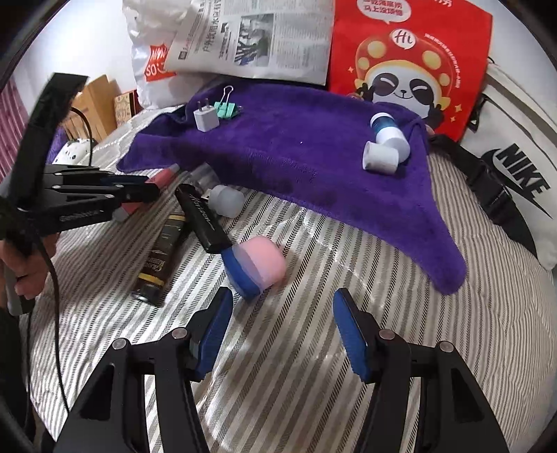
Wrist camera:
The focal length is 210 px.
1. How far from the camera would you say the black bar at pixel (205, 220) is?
about 5.9 inches
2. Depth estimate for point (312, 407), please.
about 3.6 inches
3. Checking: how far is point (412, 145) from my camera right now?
about 7.9 inches
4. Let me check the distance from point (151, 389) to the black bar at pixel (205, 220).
about 5.1 inches
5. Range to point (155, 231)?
about 6.4 inches
